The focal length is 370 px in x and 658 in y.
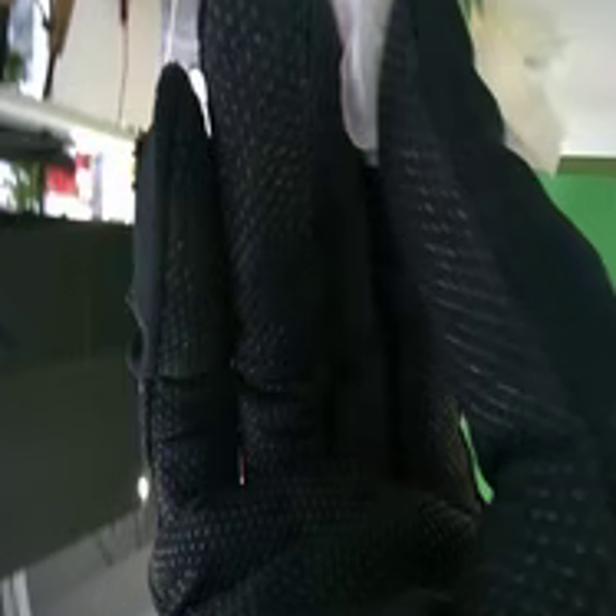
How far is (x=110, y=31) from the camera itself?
1.939m

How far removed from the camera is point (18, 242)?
0.643 meters

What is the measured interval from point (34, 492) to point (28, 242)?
0.819ft

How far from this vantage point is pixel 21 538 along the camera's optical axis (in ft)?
2.156

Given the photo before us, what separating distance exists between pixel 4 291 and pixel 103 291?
0.167 meters

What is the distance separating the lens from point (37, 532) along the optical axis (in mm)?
676

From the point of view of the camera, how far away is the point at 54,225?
2.268 ft

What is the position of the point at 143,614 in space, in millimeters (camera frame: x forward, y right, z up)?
(2979, -1294, -1354)

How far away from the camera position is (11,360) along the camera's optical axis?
639 millimetres

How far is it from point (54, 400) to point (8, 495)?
106 mm

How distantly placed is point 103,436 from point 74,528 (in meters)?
0.106

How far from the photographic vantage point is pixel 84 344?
73.8cm

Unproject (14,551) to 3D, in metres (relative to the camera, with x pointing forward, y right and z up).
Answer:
(0.650, -0.501, -0.234)

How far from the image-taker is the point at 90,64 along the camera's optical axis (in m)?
1.875

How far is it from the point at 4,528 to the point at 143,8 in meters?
1.891

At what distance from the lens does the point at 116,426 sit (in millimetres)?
798

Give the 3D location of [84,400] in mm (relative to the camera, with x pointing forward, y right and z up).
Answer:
(739, -439, -102)

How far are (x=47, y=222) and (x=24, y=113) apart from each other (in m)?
0.169
